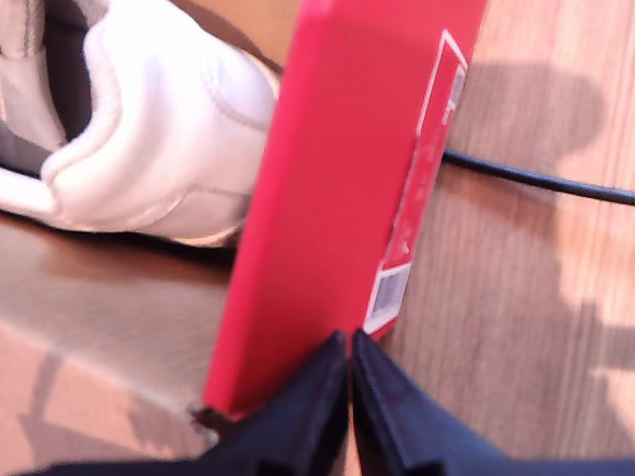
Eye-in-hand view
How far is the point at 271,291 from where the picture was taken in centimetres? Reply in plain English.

The camera is separated from the point at 271,291 by 9.3 cm.

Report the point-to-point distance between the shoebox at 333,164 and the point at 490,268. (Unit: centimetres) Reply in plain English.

A string stretched from the shoebox at 333,164 to the point at 490,268 would measure 11.3 cm.

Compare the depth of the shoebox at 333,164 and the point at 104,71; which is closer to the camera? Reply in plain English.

Comparing the shoebox at 333,164 with the point at 104,71, the nearer to the camera is the shoebox at 333,164.

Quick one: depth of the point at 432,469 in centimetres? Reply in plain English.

Relative to the camera, the point at 432,469 sits at a depth of 6.1 cm.

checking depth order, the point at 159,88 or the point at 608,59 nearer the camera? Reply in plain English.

From the camera's viewpoint, the closer of the point at 159,88 and the point at 608,59 is the point at 159,88.

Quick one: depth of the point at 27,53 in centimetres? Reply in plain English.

The point at 27,53 lies at roughly 17.0 cm from the camera.

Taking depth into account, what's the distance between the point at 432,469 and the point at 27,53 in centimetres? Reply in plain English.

The real-world distance between the point at 432,469 and the point at 27,53 is approximately 16.5 cm.

